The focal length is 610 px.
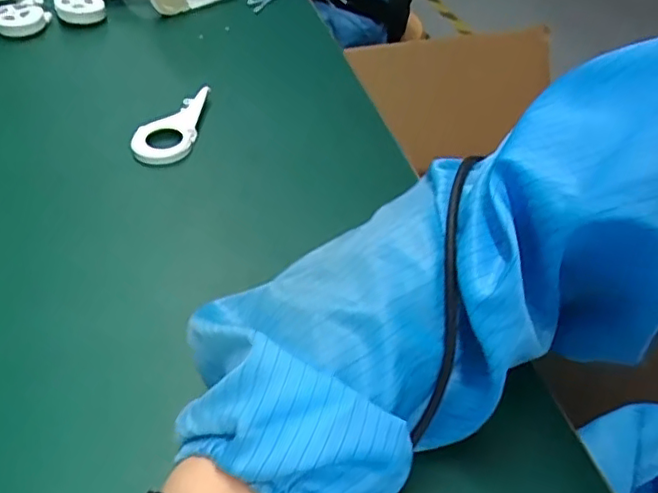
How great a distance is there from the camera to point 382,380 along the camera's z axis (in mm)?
247

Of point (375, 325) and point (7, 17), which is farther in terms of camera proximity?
point (7, 17)

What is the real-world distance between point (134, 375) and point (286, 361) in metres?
0.17

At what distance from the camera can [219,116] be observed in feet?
1.65

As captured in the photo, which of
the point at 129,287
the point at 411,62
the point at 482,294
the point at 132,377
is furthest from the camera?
the point at 411,62

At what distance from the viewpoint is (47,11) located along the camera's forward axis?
0.60 m

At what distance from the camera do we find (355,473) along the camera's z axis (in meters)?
0.22

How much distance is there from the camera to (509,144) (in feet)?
0.82

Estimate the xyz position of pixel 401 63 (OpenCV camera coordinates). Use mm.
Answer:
(133, -335, 1116)

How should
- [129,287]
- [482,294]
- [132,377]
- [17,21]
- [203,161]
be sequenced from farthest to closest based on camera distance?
1. [17,21]
2. [203,161]
3. [129,287]
4. [132,377]
5. [482,294]

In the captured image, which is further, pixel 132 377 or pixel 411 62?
pixel 411 62

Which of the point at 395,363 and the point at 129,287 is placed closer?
the point at 395,363

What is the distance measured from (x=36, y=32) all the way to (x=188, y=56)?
152 millimetres

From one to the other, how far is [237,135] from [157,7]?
20.8cm

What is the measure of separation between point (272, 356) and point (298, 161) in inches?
11.77

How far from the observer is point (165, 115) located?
0.50 meters

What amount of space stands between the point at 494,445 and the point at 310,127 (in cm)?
30.8

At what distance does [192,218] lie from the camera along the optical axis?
1.485ft

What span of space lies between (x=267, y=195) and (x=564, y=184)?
289mm

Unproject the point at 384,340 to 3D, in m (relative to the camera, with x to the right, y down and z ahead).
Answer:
(0.023, 0.038, 0.250)

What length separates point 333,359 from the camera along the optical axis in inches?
9.71

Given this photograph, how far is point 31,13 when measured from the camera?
1.935ft

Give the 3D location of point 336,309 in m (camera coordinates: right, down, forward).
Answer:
(0.003, 0.026, 0.257)
